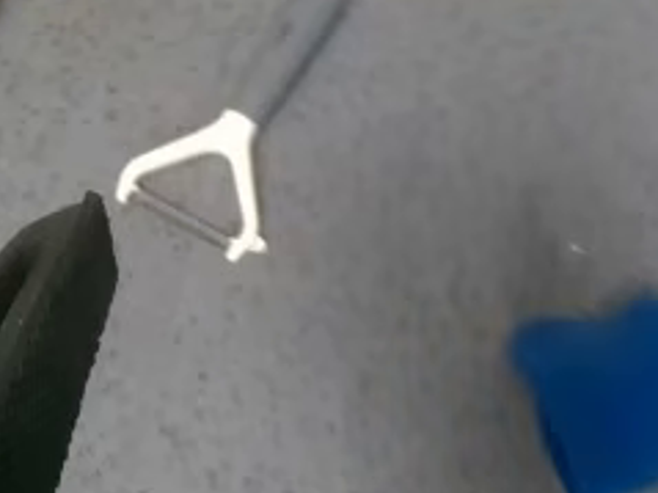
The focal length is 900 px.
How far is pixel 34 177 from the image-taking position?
406 millimetres

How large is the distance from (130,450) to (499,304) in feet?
0.54

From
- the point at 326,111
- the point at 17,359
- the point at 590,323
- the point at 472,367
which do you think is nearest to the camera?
the point at 17,359

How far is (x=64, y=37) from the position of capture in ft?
1.40

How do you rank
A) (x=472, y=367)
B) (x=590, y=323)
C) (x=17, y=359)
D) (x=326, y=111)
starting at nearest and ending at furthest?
(x=17, y=359) < (x=590, y=323) < (x=472, y=367) < (x=326, y=111)

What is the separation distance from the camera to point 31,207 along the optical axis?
40.2 cm

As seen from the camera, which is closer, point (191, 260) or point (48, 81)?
point (191, 260)

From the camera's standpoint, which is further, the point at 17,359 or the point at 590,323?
the point at 590,323

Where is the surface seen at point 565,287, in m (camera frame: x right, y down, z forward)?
(0.102, 0.018, 0.381)

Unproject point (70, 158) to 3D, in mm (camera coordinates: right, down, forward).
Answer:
(-116, -39, 409)

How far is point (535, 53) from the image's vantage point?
0.42 meters

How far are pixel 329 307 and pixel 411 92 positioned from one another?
0.11m

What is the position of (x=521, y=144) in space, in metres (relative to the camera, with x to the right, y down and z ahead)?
(0.087, -0.046, 0.402)

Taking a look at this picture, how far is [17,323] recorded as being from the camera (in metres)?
0.10

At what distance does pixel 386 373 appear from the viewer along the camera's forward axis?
0.37 metres

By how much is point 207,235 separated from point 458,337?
116 millimetres

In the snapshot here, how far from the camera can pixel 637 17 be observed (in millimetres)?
420

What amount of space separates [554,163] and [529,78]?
43 millimetres

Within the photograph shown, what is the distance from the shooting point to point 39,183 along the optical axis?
0.41 metres

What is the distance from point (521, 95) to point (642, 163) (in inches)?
2.48

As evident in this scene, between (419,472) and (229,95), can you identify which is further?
(229,95)

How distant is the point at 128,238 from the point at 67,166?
4.5cm

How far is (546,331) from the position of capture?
0.35 m
